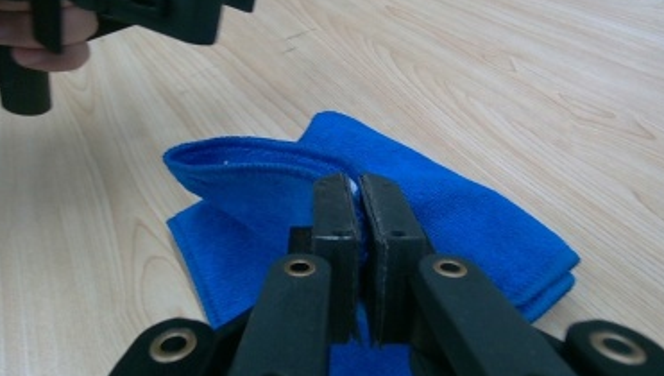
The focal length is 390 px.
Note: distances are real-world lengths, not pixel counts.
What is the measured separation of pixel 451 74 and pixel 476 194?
14.8cm

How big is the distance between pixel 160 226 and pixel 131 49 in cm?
24.2

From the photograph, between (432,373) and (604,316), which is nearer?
(432,373)

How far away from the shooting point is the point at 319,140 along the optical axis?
215 mm

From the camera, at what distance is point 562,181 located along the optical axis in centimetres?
22.4

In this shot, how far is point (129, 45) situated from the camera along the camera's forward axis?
1.259 ft

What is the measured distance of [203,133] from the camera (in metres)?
0.279

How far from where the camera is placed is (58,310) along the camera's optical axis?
0.636ft

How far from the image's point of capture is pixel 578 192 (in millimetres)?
218

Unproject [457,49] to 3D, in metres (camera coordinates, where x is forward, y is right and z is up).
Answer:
(0.325, 0.104, 0.116)

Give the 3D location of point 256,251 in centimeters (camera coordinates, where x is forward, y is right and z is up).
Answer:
(19.4, -3.8, -3.2)

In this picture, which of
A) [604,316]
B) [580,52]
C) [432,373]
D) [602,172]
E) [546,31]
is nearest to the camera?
[432,373]

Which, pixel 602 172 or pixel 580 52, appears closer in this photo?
pixel 602 172

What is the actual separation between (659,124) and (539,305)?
0.174 m

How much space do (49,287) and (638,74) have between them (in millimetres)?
403

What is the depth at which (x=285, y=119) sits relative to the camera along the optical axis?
0.924ft

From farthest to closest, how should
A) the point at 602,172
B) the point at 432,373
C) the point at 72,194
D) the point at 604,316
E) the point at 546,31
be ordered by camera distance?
the point at 546,31 → the point at 72,194 → the point at 602,172 → the point at 604,316 → the point at 432,373

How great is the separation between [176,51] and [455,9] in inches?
10.68

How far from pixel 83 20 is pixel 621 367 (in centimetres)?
23.8

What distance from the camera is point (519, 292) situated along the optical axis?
0.507 ft

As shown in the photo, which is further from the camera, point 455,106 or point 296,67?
point 296,67

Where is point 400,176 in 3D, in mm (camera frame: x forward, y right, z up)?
(201, 35, 6)

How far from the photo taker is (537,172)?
0.229 meters
